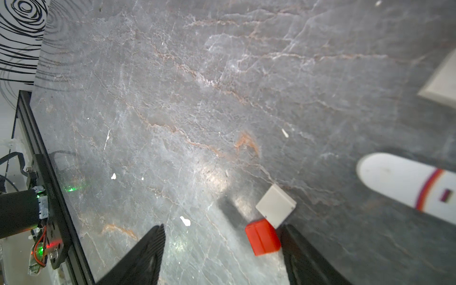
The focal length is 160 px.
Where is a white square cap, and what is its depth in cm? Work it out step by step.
Position in the image: (275, 206)
Edges: (264, 217), (286, 193)
Span in pixels = √((286 − 264)² + (217 − 193)²) = 33 px
Real span ≈ 2.1 cm
Depth = focal length × real span ÷ span in pixels = 160 × 2.1 ÷ 33 = 10.2 cm
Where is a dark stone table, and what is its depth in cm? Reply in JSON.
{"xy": [172, 98], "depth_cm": 14.5}
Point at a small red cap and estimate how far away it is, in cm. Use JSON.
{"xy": [262, 237], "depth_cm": 9.7}
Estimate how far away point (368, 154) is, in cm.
7.8
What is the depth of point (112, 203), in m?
0.194
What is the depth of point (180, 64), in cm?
14.0
